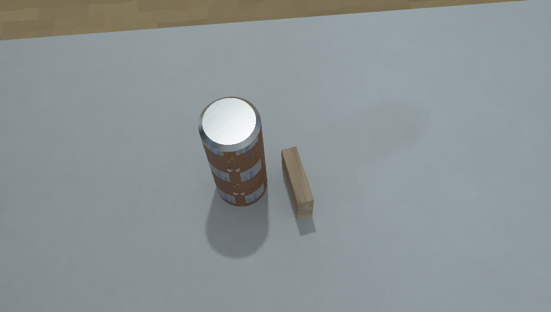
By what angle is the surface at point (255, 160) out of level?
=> about 90 degrees
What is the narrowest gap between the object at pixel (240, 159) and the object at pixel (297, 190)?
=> about 18 millimeters
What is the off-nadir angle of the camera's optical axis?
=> about 26 degrees
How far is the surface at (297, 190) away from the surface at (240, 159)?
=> about 82 millimeters
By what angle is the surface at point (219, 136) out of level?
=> about 0 degrees
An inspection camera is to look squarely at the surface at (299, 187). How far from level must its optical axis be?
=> about 90 degrees
